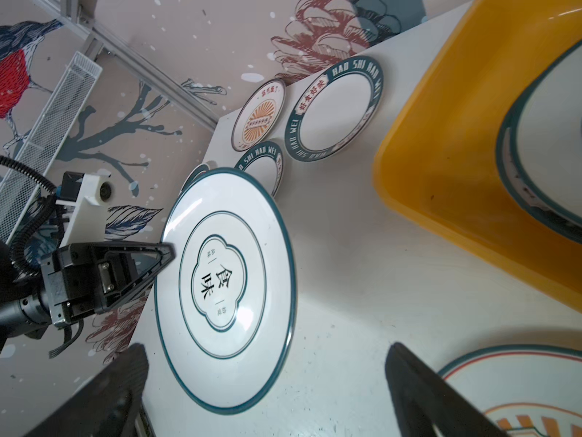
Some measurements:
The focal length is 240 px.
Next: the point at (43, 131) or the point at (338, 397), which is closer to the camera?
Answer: the point at (338, 397)
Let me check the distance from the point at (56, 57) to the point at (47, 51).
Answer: 1.6 centimetres
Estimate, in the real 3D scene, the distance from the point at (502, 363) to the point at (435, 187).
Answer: 14.9 centimetres
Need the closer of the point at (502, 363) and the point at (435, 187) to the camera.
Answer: the point at (502, 363)
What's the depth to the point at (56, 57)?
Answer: 52.8 centimetres
